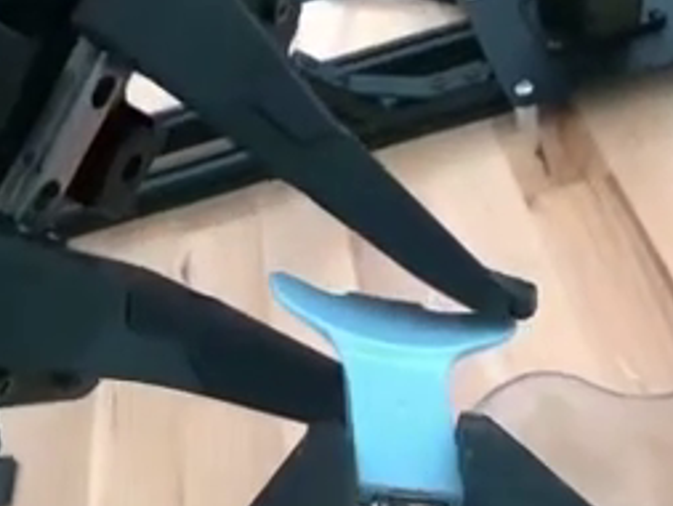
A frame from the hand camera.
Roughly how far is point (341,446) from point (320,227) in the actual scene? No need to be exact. 36 centimeters
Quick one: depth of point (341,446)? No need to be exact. 10 centimeters
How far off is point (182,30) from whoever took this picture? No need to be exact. 13 centimeters
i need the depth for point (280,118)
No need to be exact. 13 centimeters
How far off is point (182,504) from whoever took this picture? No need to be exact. 36 centimeters
